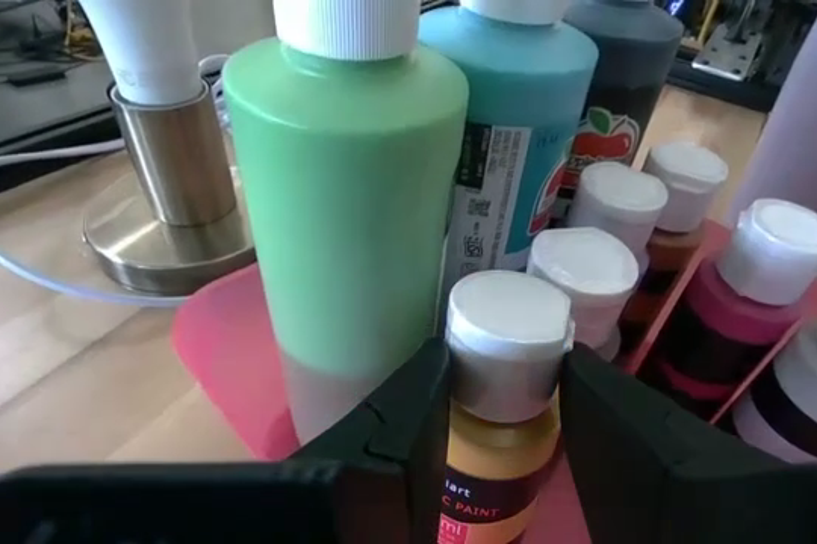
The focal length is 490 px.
width of the white cap at (784,242) ... 2.6 cm
the bigger dark bottle at (633,30) vs the small yellow bottle at (509,322) farther ... the bigger dark bottle
